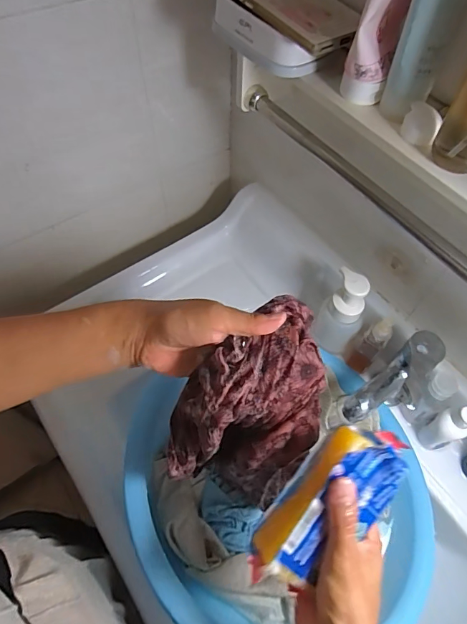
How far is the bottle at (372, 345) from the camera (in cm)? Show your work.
Endpoints: (388, 318), (350, 367)
Actual size ≈ 8.9 cm
Size in pixels = √((388 - 350)² + (367 - 318)²) = 62 px
Focal length ≈ 410 px
Distance = focal length · actual size / size in pixels = 410 · 8.9 / 62 = 58.9 cm
